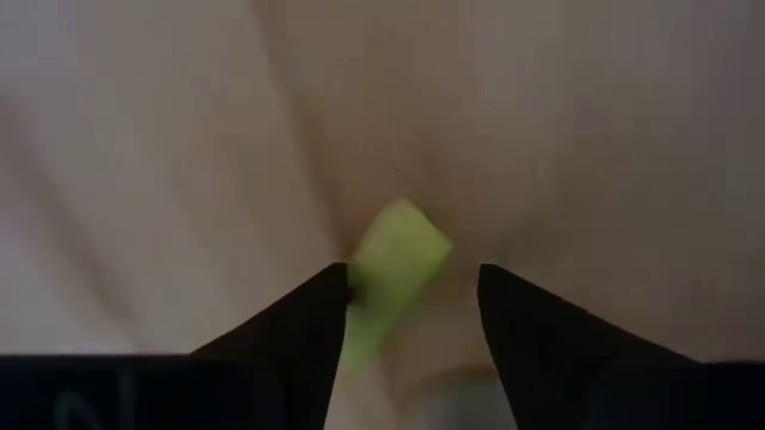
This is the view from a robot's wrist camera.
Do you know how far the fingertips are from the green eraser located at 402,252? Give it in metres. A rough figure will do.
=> ~0.01 metres
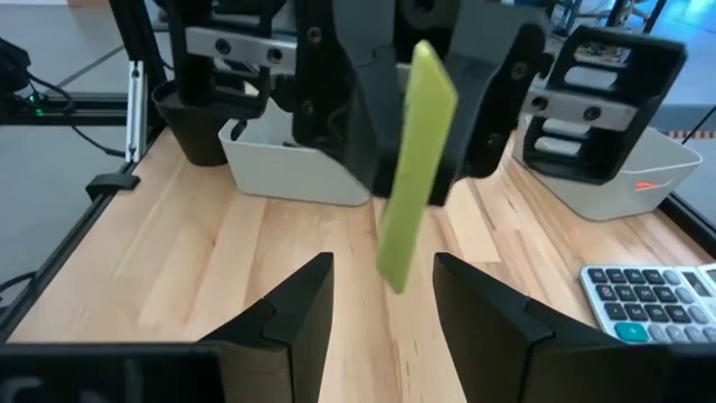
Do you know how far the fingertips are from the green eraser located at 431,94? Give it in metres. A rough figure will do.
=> ~0.06 metres
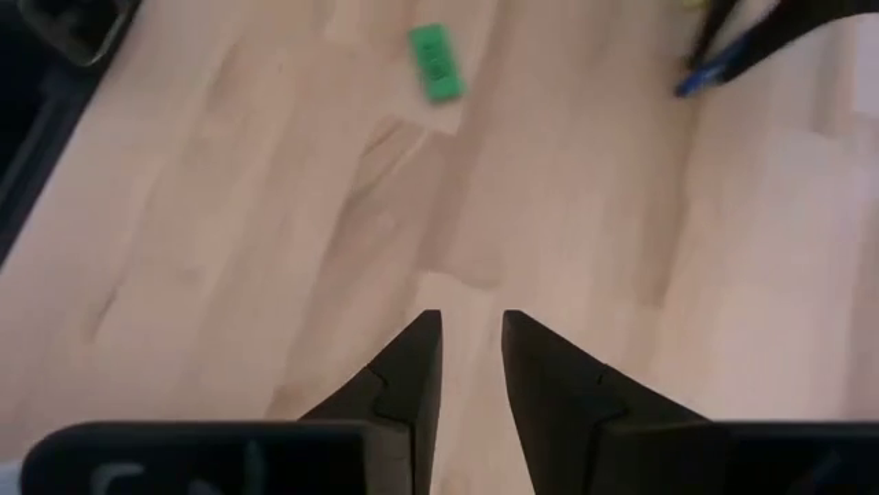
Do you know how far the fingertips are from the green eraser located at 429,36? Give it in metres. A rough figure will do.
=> ~0.21 metres
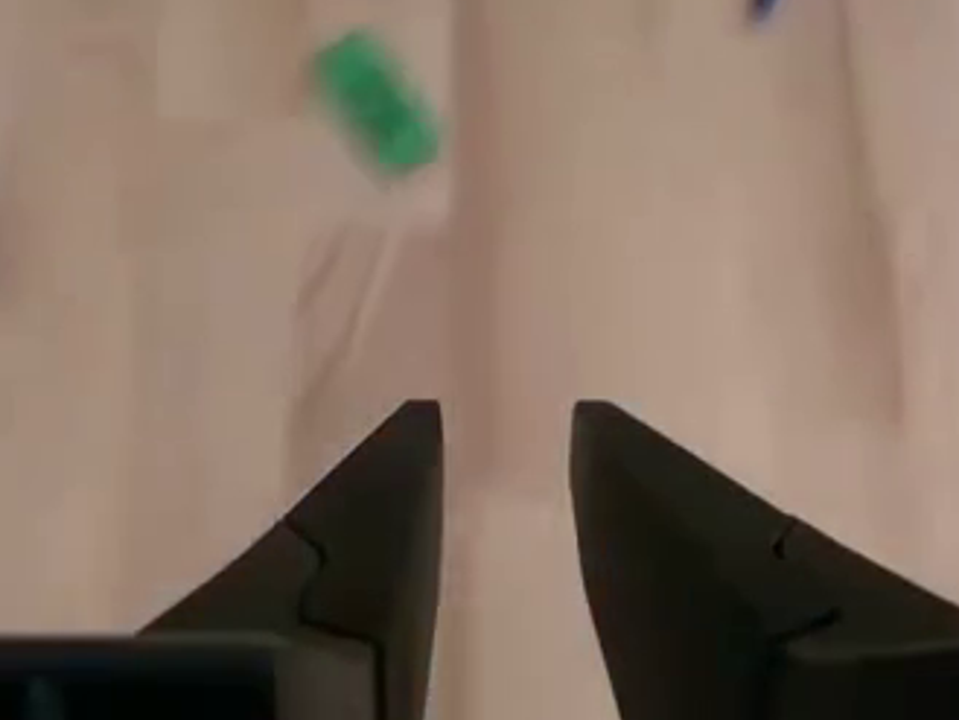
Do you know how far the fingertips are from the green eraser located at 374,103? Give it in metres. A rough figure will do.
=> ~0.20 metres
